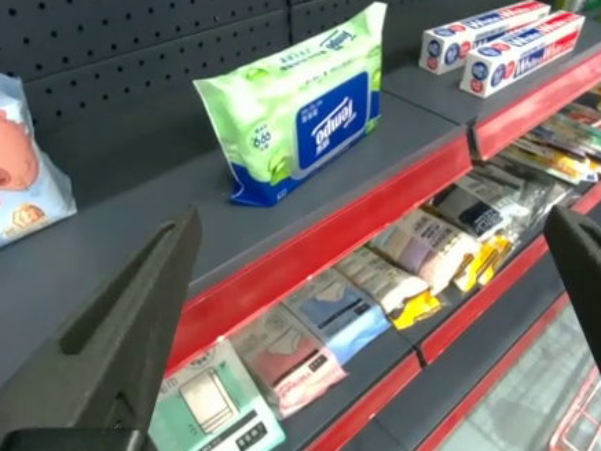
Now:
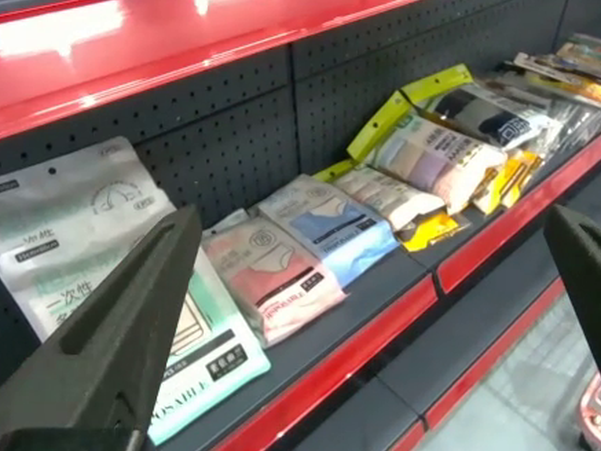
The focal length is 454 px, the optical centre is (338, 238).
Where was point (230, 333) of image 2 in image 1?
[253, 413]
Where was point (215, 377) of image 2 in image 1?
[242, 449]
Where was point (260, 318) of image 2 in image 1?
[276, 396]
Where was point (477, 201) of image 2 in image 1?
[457, 280]
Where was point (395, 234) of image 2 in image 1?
[386, 315]
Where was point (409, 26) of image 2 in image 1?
hidden
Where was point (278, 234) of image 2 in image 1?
[289, 318]
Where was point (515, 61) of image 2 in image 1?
hidden
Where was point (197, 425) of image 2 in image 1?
out of view
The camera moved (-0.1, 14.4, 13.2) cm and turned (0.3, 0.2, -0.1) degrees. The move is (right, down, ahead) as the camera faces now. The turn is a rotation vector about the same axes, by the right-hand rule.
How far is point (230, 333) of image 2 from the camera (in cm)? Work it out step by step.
Same point in image 1: (253, 413)
Lens distortion: small
With the camera's turn undone = (253, 413) rotated by (-0.3, -0.2, 0.1) degrees = (251, 416)
Parallax in y = 416 - 333 = 83 px
Pixels from centre = 416 - 238 = 178 px
Depth = (focal length * move down - pixels from centre * move ahead) / parallax = (454 * 14.4 - 178 * 13.2) / 83 = (6537.6 - 2349.6) / 83 = 4188 / 83 = 50.5 cm
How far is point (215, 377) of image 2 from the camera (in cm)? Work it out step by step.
Same point in image 1: (242, 449)
Lens distortion: small
With the camera's turn undone = (242, 449) rotated by (-0.3, -0.2, 0.1) degrees = (240, 452)
Parallax in y = 452 - 377 = 75 px
Pixels from centre = 452 - 238 = 214 px
Depth = (focal length * move down - pixels from centre * move ahead) / parallax = (454 * 14.4 - 214 * 13.2) / 75 = (6537.6 - 2824.8) / 75 = 3712.8 / 75 = 49.5 cm
